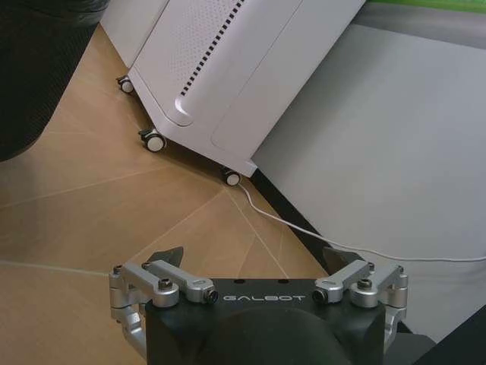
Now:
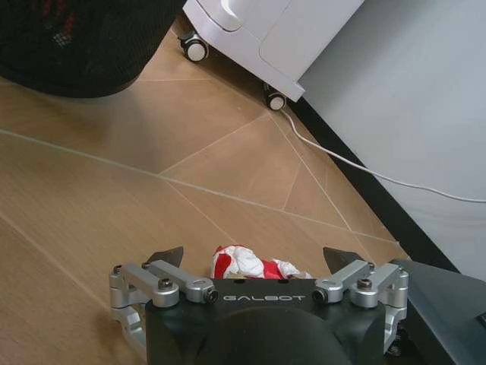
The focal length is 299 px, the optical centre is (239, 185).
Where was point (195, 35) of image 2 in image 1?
[154, 130]
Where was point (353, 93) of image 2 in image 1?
[301, 166]
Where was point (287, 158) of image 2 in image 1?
[241, 234]
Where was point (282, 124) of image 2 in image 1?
[240, 199]
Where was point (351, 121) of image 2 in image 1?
[303, 191]
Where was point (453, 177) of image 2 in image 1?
[391, 239]
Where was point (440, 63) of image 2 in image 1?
[367, 141]
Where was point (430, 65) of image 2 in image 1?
[359, 142]
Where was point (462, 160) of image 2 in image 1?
[396, 223]
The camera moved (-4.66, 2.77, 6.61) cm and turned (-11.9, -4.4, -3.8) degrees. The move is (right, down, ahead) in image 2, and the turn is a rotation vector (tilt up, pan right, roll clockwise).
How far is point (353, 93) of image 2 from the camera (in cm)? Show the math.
In image 1: (301, 166)
Lens distortion: small
Without the rotation = (301, 166) rotated by (11.9, 4.4, 3.8) degrees = (331, 106)
Disparity in x = 331 - 353 = -22 px
Pixels from centre = 331 - 239 = 92 px
Depth = (focal length * move right - pixels from centre * move ahead) / disparity = (299 * (-4.66) - 92 * 6.61) / (-22) = (-1393.34 - 608.12) / (-22) = -2001.46 / (-22) = 91.0 cm
